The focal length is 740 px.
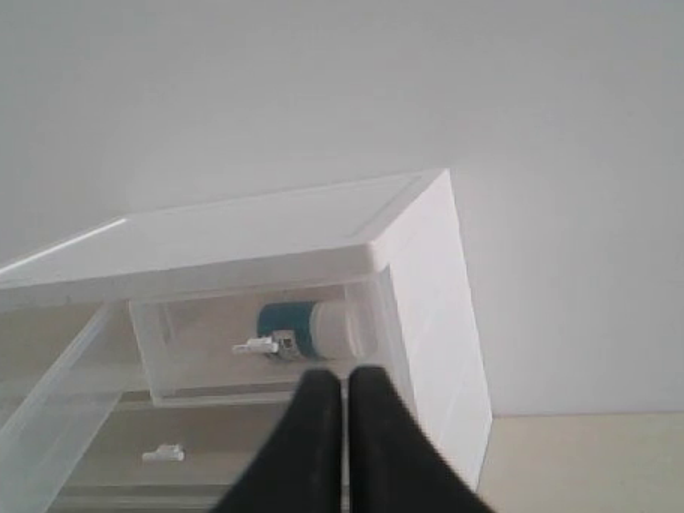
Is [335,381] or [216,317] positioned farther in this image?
[216,317]

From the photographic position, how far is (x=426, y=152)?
2.102ft

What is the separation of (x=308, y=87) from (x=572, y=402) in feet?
1.21

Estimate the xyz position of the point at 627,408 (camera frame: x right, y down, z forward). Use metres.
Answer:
(0.252, 0.134, 0.663)

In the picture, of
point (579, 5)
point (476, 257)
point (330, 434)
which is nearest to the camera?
point (330, 434)

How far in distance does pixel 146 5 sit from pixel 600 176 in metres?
0.43

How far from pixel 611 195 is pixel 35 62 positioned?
0.56 m

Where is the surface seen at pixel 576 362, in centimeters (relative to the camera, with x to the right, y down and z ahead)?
(20.8, 9.4, 66.3)

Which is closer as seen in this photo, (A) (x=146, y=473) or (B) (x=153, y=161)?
(A) (x=146, y=473)

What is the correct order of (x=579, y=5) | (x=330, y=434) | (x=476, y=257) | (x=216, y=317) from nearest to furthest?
(x=330, y=434) < (x=216, y=317) < (x=579, y=5) < (x=476, y=257)

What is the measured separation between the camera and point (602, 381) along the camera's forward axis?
0.66 m

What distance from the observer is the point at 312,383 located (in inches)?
4.36

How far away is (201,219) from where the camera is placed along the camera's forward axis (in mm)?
632

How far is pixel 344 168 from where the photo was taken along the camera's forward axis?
0.67 metres

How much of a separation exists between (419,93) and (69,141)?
0.36 meters

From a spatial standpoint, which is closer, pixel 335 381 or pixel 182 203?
pixel 335 381

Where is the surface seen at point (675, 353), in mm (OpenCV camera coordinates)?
(283, 82, 634)

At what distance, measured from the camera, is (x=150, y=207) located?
742 mm

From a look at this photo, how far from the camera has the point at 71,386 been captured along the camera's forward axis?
0.53 meters

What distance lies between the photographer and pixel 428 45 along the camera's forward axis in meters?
0.61

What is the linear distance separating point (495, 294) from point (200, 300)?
292 millimetres

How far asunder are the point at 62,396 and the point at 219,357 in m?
0.13

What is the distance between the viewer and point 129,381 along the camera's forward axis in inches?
20.27
